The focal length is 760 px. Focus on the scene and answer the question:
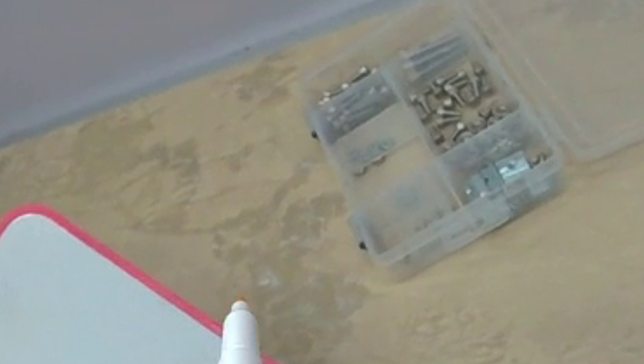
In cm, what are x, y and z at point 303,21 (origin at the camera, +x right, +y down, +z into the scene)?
(-1.9, -14.6, 72.6)

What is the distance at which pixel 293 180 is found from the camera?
0.623 meters

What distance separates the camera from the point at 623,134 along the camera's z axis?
505 mm

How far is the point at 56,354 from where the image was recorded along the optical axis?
1.447ft

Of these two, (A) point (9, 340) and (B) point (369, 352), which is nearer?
(A) point (9, 340)

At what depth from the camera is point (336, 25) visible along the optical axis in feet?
2.320

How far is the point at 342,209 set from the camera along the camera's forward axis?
0.583m

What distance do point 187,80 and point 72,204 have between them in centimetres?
17.0

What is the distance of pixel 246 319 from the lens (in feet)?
0.558

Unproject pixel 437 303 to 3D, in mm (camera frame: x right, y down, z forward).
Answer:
(76, 81, 502)

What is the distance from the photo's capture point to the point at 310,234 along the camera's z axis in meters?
0.583

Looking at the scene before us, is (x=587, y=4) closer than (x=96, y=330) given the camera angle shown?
No

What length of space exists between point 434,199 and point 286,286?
13.2 cm

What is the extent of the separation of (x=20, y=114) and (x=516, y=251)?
2.036 ft

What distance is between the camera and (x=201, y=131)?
2.338ft

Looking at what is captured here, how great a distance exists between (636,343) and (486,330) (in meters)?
0.086

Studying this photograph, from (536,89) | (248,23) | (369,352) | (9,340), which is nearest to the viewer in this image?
(9,340)

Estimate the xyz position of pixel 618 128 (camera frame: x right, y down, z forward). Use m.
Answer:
(0.189, -0.033, 0.510)

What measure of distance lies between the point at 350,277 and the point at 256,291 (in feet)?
0.261

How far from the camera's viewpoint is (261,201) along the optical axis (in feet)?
2.054

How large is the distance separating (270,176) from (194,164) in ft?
0.305

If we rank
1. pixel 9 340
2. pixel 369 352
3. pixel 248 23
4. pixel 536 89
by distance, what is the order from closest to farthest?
pixel 9 340, pixel 369 352, pixel 536 89, pixel 248 23

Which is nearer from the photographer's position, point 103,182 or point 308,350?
point 308,350
